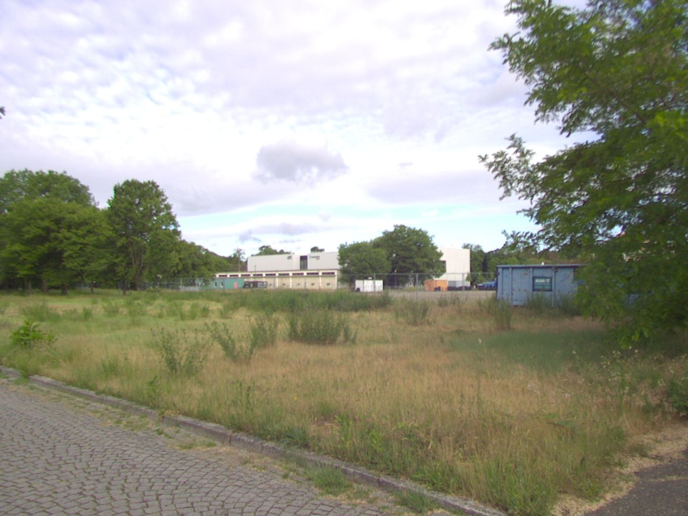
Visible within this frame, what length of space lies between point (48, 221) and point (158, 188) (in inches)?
629

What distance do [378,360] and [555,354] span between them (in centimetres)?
307

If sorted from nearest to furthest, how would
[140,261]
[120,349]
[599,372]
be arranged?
[599,372] → [120,349] → [140,261]

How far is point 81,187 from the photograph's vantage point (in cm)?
8006

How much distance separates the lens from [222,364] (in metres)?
10.1

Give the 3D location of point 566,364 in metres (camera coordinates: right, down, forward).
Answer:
(3.29, 1.54, 7.87)

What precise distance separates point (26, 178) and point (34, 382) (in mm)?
81699

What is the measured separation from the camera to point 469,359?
931 centimetres

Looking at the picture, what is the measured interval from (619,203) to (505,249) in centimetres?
172

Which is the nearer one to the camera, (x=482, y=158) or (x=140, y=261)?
(x=482, y=158)

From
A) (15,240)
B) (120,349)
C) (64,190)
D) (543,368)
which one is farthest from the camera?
(64,190)

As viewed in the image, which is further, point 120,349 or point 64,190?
point 64,190

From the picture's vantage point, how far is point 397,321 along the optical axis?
17.0 meters

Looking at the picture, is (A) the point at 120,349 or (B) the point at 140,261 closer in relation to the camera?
(A) the point at 120,349

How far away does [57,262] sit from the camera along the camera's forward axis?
64515 mm

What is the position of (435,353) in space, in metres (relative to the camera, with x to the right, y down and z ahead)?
(1.75, 1.75, 10.16)

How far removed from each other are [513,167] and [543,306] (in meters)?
8.58

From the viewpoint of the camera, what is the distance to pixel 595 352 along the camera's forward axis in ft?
27.5

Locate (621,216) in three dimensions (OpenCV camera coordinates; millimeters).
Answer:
(4436, -637, 8553)

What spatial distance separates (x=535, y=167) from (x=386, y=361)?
4.36 meters

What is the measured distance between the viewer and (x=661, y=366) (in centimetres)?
623

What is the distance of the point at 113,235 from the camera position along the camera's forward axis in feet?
167

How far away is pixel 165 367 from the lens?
32.3 ft
